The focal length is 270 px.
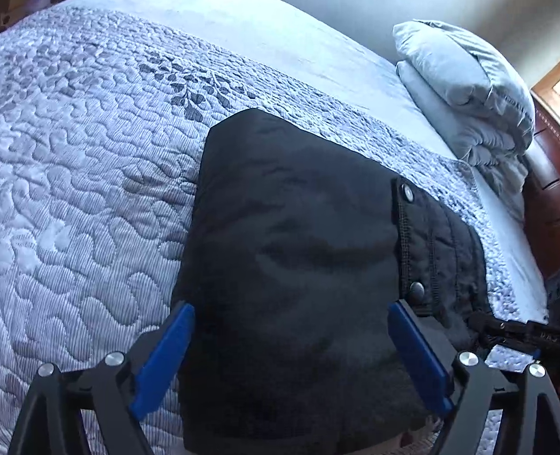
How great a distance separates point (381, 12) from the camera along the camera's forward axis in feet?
4.34

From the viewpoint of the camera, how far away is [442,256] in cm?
22.4

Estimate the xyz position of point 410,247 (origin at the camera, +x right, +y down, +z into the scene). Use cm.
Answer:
(10.8, 1.6, 20.6)

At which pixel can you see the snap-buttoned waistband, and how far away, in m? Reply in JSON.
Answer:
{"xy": [417, 248], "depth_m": 0.209}

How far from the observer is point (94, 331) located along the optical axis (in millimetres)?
134

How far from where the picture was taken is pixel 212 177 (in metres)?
0.20

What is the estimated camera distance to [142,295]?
0.536 feet

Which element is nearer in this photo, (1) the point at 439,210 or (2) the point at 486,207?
(1) the point at 439,210

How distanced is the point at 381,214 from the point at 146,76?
1.096ft

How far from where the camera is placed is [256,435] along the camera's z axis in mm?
112

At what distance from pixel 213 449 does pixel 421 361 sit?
0.12 meters

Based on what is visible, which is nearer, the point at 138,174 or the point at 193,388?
the point at 193,388

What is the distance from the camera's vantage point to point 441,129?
0.86m

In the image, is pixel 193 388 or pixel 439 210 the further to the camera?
pixel 439 210

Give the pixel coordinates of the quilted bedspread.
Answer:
(47, 191)

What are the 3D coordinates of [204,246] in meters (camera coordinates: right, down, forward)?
(-0.047, 0.012, 0.164)

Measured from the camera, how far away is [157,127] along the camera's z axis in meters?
0.25

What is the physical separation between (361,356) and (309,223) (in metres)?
0.09

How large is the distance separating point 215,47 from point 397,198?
46.3 cm
